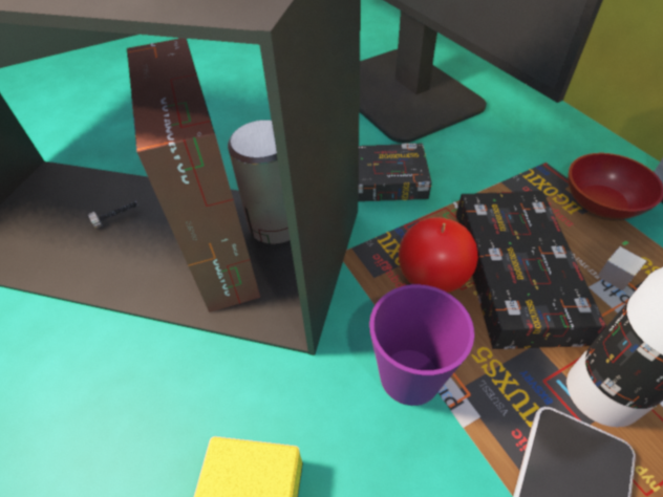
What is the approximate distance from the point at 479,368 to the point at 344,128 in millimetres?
246

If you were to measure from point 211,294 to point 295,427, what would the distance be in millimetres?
145

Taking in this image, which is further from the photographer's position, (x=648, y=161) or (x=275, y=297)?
(x=648, y=161)

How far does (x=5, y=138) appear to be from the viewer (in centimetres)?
56.0

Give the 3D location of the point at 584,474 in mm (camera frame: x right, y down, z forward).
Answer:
(192, 172, 345)

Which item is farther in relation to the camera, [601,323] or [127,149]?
[127,149]

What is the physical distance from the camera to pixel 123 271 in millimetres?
491

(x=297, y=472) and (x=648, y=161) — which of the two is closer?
(x=297, y=472)

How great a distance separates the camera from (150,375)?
418 mm

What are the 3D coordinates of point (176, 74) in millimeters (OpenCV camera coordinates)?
(-124, -139, 362)

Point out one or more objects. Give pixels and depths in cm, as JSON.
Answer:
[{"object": "cube", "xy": [621, 268], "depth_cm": 44.6}, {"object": "can", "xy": [259, 181], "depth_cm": 43.4}, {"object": "box", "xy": [393, 173], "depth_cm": 54.6}, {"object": "bowl", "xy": [614, 186], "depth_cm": 55.0}]

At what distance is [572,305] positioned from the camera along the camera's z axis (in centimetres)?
40.9

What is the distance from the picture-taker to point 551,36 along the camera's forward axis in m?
0.44

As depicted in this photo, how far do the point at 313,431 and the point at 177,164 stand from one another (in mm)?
241

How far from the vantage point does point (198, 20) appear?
0.20 meters

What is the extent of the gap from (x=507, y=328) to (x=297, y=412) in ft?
0.64

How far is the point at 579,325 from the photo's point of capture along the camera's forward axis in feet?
1.30

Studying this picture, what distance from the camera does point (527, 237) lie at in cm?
46.2
